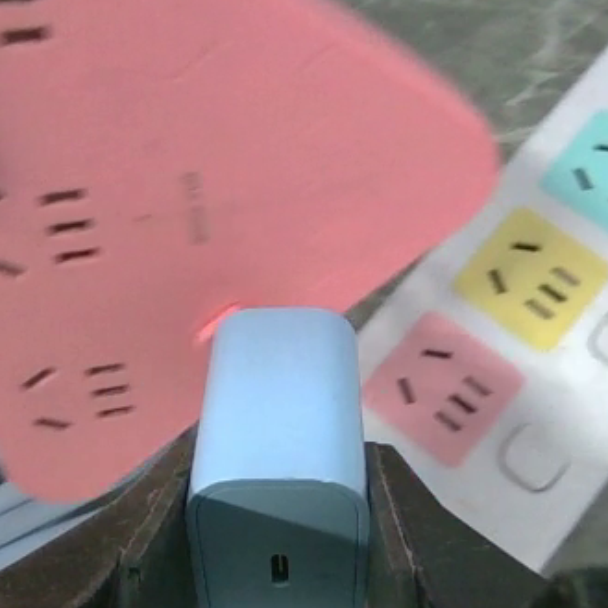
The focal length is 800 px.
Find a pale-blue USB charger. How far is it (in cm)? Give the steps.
Position in the image: (276, 492)
Opposite edges: (191, 475), (364, 475)
Apparent size = 364 - 191 = 173 px
Physical size ≈ 2.5 cm
Depth = focal length × physical size / apparent size = 800 × 2.5 / 173 = 11.6 cm
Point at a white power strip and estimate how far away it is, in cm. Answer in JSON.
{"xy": [538, 337], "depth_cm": 22.4}
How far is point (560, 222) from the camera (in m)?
0.233
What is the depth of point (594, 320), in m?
0.224
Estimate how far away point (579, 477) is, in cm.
21.2
